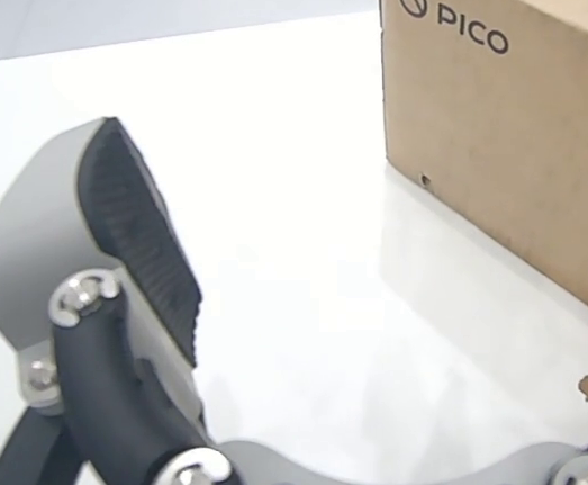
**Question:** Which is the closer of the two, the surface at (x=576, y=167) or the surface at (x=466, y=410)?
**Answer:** Should be the surface at (x=576, y=167).

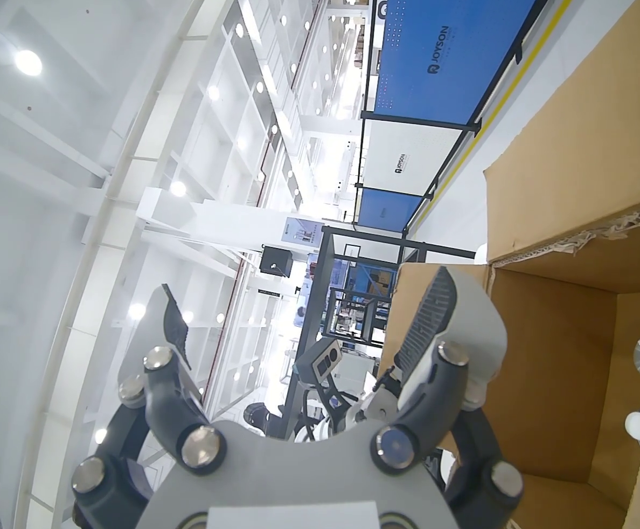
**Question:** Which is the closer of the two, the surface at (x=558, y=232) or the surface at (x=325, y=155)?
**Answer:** Should be the surface at (x=558, y=232).

